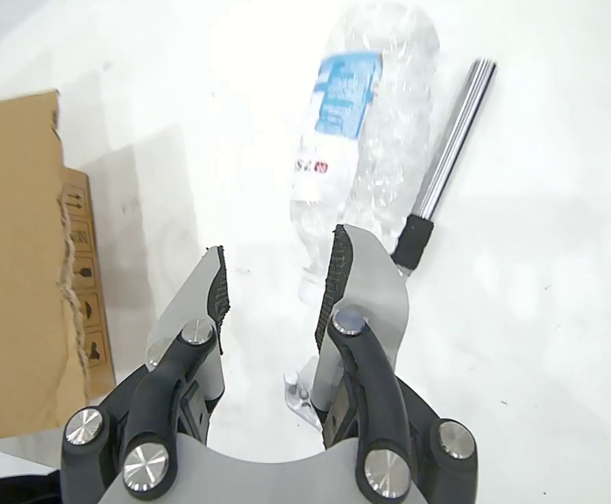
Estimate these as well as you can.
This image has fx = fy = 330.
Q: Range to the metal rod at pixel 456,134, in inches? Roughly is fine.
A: 8
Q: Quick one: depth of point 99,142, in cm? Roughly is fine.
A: 34
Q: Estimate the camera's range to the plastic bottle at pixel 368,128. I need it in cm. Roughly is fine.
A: 19
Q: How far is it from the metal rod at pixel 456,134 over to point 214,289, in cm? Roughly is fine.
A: 19
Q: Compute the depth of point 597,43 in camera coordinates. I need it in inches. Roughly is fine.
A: 8
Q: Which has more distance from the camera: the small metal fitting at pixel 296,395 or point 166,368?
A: small metal fitting at pixel 296,395
